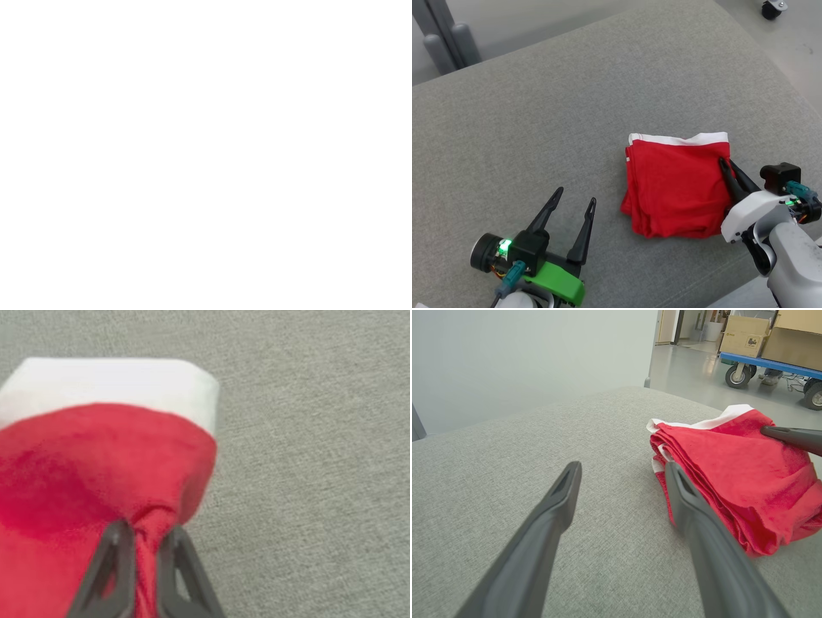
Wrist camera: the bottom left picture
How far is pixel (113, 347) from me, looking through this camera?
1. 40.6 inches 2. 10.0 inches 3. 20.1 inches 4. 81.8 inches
2
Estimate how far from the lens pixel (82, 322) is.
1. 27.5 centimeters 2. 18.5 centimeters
1
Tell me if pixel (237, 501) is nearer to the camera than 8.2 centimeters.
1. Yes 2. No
2
